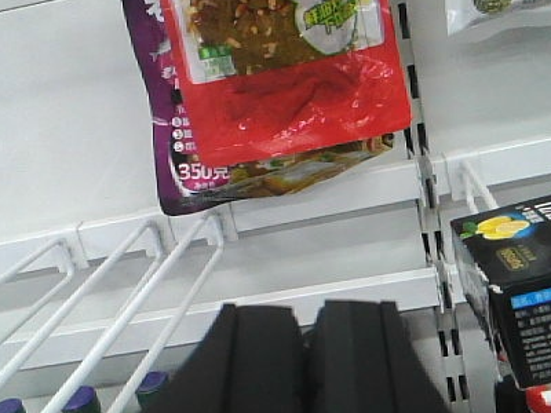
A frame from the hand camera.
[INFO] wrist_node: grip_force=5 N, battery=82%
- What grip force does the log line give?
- 5 N
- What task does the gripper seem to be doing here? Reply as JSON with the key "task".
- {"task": "reaching toward a rack to pick or place packaged goods"}
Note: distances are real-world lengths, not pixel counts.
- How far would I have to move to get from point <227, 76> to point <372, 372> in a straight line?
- 14.3 inches.
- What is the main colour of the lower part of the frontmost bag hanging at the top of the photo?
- The lower part of the frontmost bag is red.
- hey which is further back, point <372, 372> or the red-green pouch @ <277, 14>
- The red-green pouch @ <277, 14>.
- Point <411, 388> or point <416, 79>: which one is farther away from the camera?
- Point <416, 79>.
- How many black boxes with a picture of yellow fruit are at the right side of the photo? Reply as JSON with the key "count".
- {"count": 1}
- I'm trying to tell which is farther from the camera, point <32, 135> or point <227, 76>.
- Point <32, 135>.
